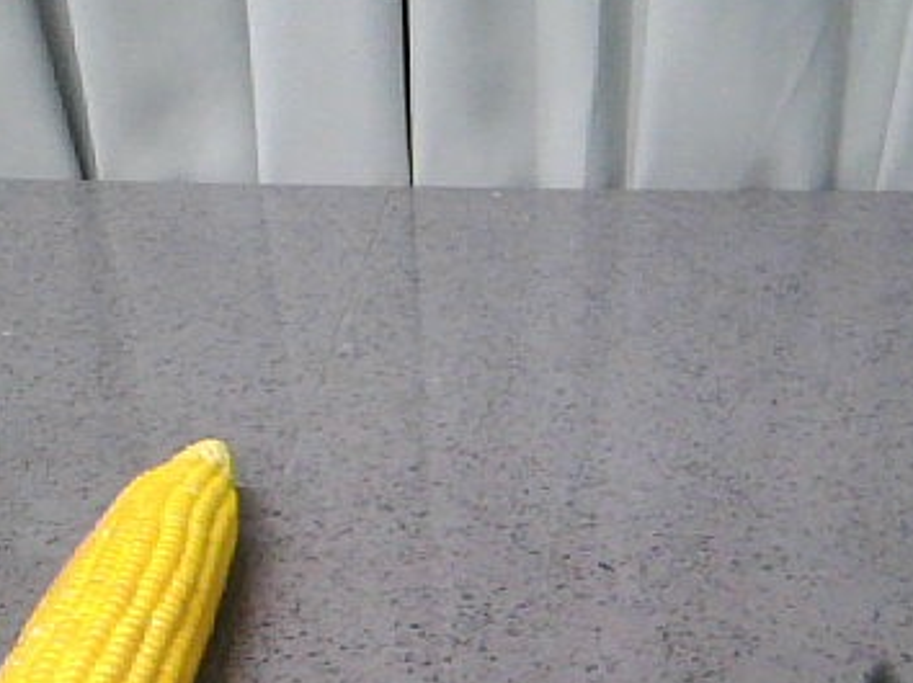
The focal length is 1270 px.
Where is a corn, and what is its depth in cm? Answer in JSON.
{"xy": [99, 668], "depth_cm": 33.5}
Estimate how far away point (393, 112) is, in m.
0.73
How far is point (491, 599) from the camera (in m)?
0.43
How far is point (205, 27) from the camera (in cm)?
71.6
